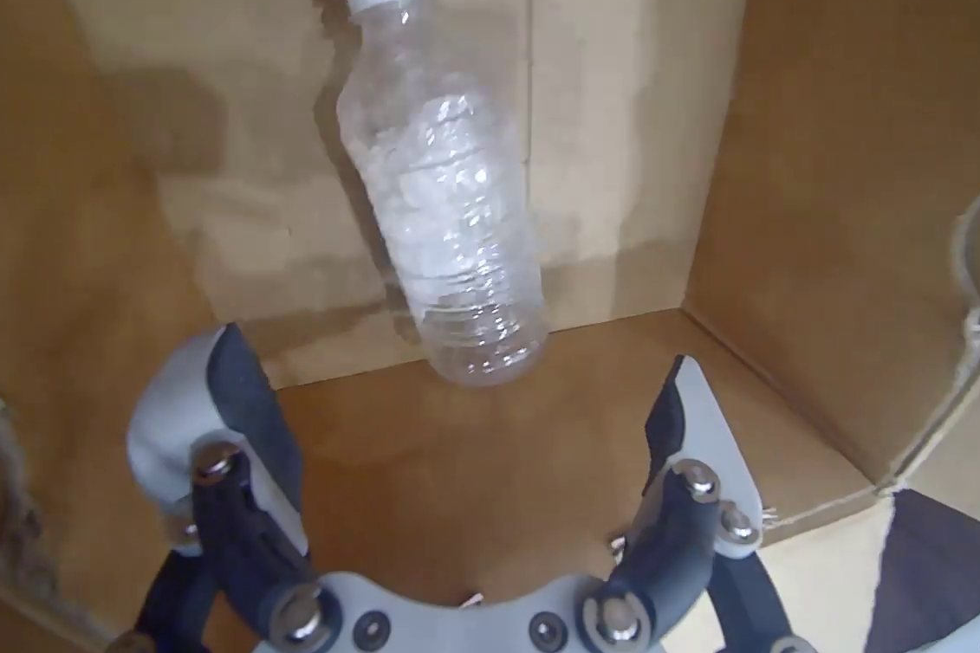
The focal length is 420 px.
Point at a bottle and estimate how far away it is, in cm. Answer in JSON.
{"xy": [430, 143], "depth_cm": 15.8}
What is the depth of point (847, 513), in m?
0.166
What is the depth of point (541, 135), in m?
0.206
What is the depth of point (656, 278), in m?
0.266
